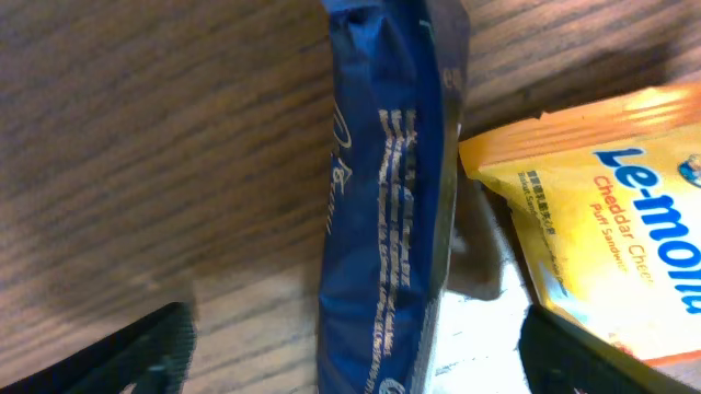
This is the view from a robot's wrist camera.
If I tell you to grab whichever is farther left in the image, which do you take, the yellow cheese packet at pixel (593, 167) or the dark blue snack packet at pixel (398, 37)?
the dark blue snack packet
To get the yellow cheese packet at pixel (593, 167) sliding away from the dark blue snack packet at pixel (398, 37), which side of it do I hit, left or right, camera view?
left
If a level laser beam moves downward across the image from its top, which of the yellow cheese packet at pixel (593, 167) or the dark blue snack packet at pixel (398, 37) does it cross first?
the dark blue snack packet
